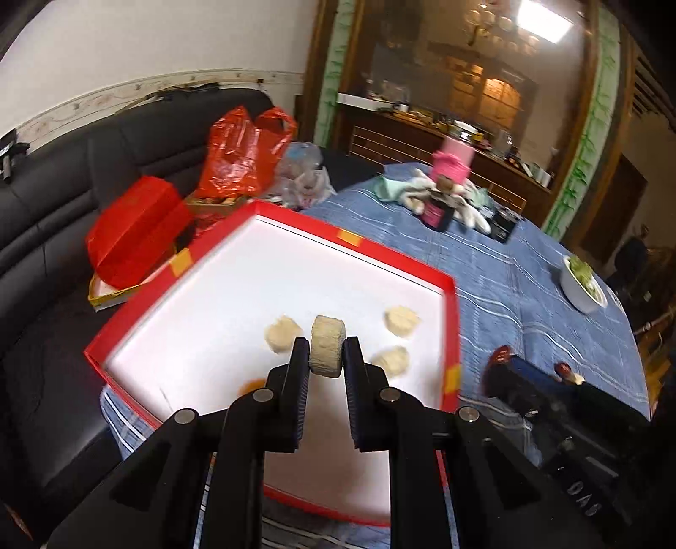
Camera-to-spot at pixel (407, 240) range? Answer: 357 millimetres
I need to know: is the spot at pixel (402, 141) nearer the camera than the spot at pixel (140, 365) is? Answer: Nope
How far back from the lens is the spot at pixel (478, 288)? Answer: 313 millimetres
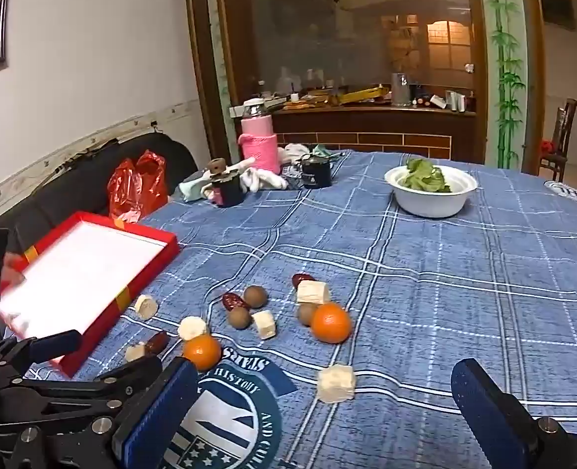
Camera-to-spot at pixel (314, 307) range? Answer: 271 millimetres
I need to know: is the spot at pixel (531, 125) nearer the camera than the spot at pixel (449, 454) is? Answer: Nope
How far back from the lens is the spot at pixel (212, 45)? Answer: 1587 millimetres
